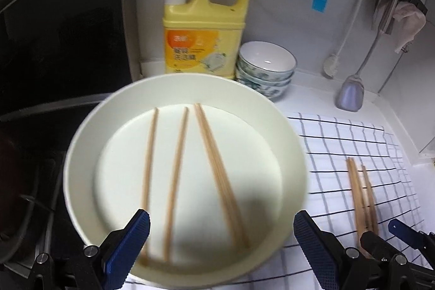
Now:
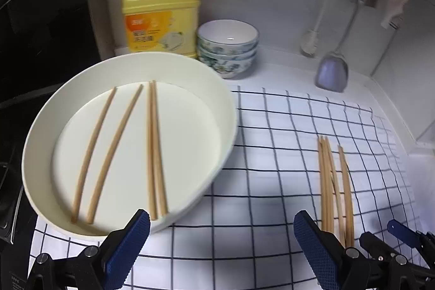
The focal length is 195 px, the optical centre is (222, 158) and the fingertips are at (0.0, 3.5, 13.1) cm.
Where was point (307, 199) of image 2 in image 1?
[344, 214]
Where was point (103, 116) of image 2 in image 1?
[152, 139]
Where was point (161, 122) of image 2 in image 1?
[219, 149]
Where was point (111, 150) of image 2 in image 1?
[173, 176]
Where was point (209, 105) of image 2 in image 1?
[262, 132]
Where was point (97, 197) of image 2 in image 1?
[169, 233]
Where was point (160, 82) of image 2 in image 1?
[206, 106]
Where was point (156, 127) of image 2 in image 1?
[217, 153]
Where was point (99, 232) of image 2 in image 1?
[180, 273]
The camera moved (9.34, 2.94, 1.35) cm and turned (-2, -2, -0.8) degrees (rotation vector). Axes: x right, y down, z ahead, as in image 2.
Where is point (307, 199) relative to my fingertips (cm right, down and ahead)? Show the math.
Match in image 1: (344, 214)
Lens distortion: too large to triangulate
Depth by eye: about 25.1 cm
Right of the camera: about 11.9 cm
Down from the camera: about 5.7 cm
Offset = (right, down, depth) - fingertips = (11.9, 5.7, 25.1) - (0.0, 3.5, 13.1) = (11.9, 2.2, 12.0) cm
Would the fingertips close on that exact spot? no
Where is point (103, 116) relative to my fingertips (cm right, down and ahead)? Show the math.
Match in image 1: (152, 139)
Lens distortion: too large to triangulate
Depth by eye: about 25.9 cm
Right of the camera: about -18.5 cm
Down from the camera: about -6.6 cm
Offset = (right, down, depth) - fingertips = (-18.5, -6.6, 25.9) - (0.0, 3.5, 13.1) = (-18.5, -10.1, 12.8) cm
Would the fingertips close on that exact spot? no
